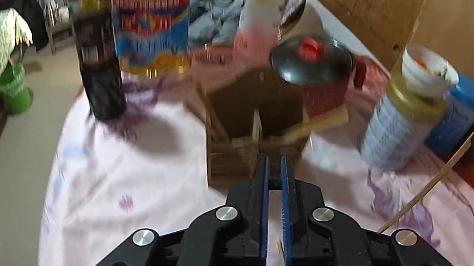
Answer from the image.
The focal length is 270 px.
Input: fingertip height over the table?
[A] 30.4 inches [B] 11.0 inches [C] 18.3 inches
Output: B
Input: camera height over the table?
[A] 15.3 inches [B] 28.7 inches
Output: A
